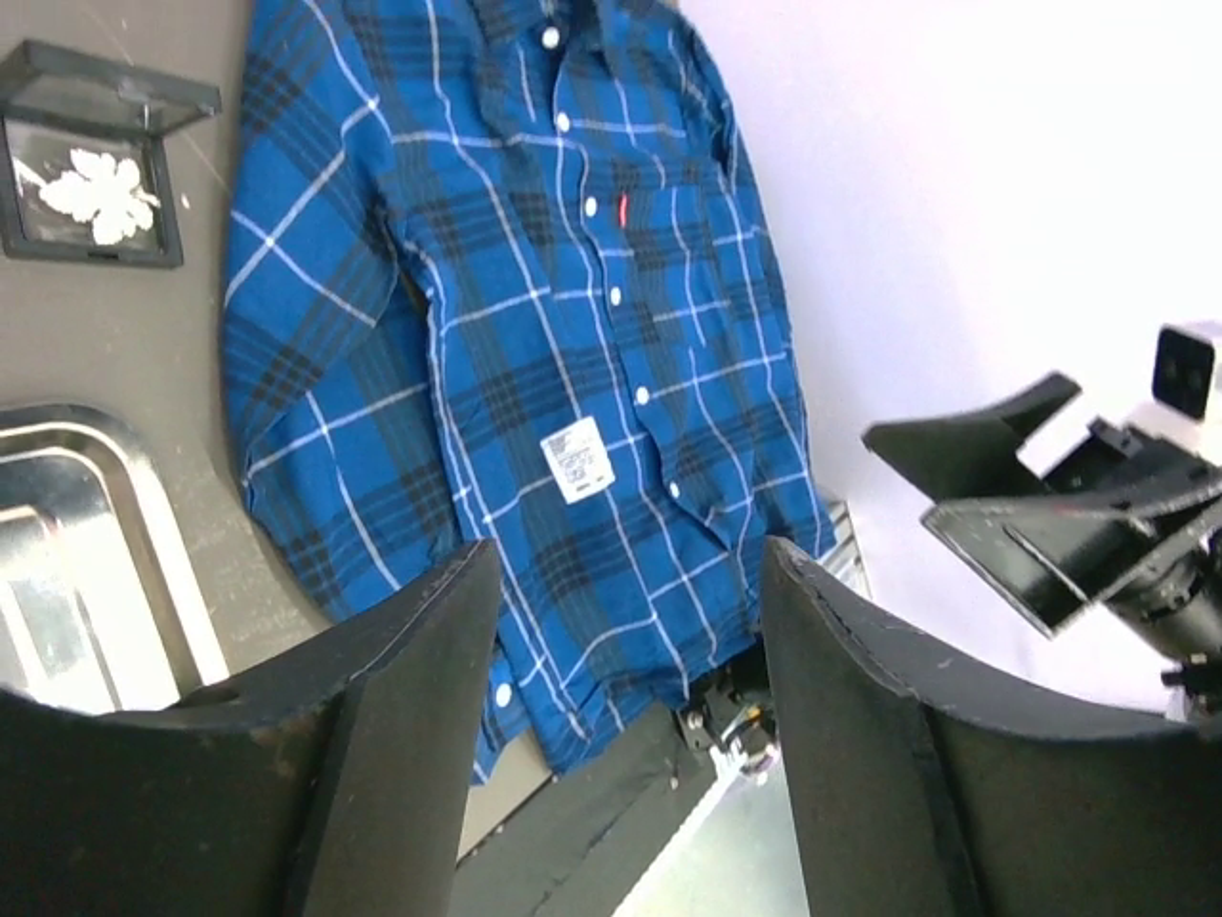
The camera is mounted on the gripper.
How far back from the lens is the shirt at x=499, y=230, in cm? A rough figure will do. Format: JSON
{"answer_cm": 52}
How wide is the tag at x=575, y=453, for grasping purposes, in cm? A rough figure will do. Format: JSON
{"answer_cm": 4}
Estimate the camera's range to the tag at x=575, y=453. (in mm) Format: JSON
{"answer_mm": 534}
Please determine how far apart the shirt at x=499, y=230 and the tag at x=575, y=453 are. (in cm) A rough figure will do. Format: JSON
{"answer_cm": 16}
